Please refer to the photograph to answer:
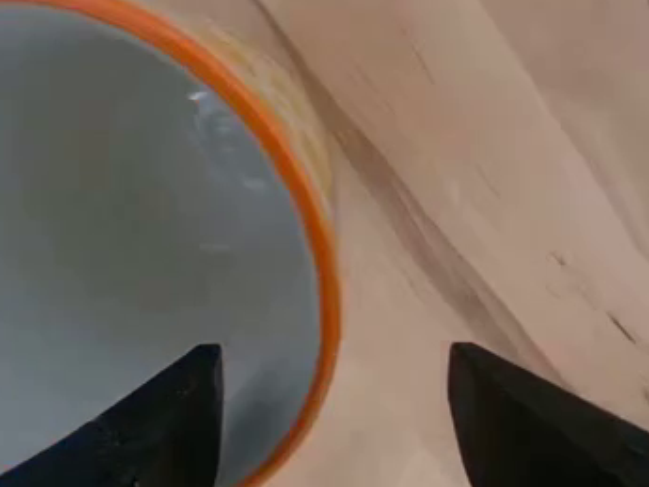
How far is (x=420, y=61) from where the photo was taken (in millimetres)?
172

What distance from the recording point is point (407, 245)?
0.621 feet

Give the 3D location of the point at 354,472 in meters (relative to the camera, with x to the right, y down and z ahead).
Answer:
(0.011, 0.082, 0.218)

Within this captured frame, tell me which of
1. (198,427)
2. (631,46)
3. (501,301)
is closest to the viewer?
(198,427)

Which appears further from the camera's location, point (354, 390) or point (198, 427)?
point (354, 390)

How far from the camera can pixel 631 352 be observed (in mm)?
196

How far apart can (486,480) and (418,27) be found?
121 millimetres

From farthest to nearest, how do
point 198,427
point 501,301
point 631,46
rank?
point 501,301 > point 631,46 > point 198,427

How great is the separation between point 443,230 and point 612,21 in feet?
0.231

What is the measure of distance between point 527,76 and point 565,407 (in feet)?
0.376

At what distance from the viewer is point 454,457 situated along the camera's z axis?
21.3 centimetres

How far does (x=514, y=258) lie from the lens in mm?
189

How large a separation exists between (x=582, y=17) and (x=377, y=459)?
0.153 metres

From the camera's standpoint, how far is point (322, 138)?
0.176m

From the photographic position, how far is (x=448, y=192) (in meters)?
0.183

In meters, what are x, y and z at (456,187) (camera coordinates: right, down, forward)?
(0.038, -0.016, 0.183)

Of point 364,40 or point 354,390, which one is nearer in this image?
point 364,40

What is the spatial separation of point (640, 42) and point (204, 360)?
14.3cm

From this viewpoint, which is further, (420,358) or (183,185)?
(420,358)

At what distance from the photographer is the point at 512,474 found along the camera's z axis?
0.084 meters

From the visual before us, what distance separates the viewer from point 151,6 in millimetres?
171

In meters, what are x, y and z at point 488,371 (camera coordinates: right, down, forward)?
(0.025, 0.019, 0.093)

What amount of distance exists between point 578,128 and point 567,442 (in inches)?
4.91
